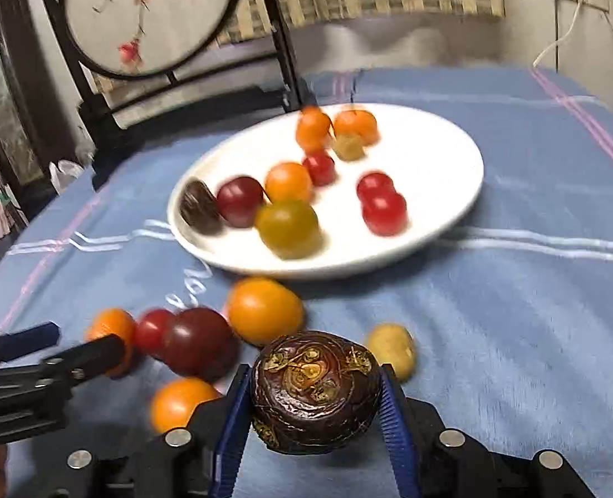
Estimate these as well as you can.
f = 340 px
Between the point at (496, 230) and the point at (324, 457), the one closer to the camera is the point at (324, 457).
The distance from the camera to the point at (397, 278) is 8.0 in.
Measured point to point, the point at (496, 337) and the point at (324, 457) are 4.2 in apart.
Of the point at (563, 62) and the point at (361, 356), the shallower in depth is the point at (361, 356).
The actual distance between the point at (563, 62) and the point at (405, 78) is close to 29.3 in.
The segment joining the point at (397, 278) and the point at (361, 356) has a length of 4.0 in.
